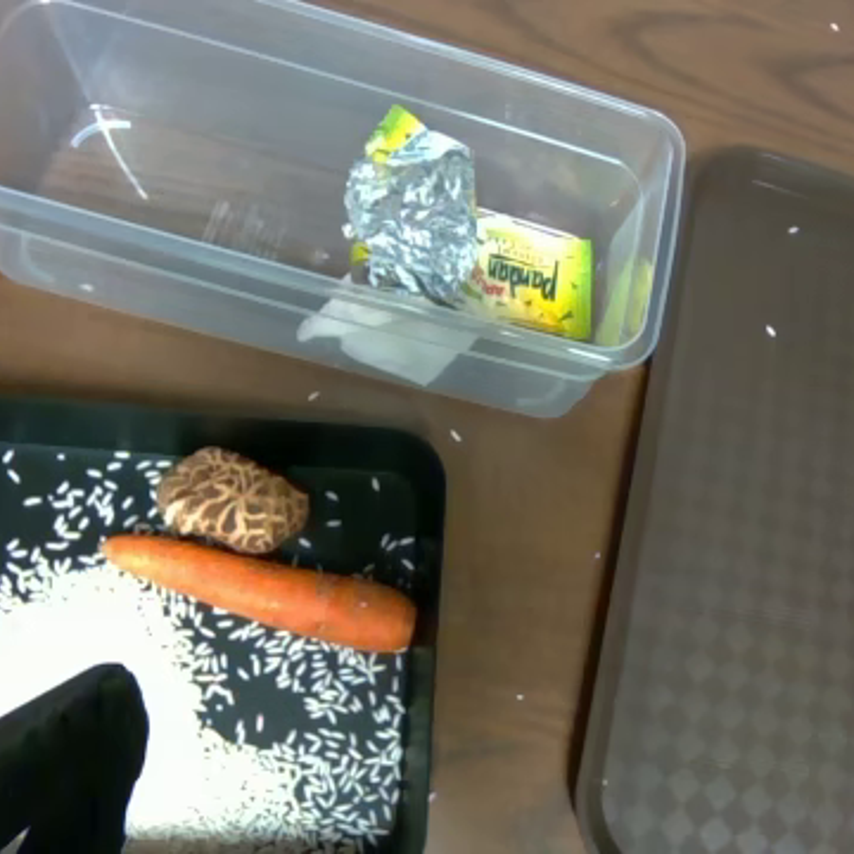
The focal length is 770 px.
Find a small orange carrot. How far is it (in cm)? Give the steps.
Position in the image: (349, 613)
Edges: (104, 550), (412, 627)
Apparent span = sqrt((412 - 104)^2 + (627 - 550)^2) = 317 px
Actual span: about 13.8 cm
Distance = focal length * actual span / apparent span = 770 * 13.8 / 317 = 33.5 cm
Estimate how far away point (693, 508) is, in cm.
39.4
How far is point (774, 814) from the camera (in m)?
0.351
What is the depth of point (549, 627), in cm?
36.4
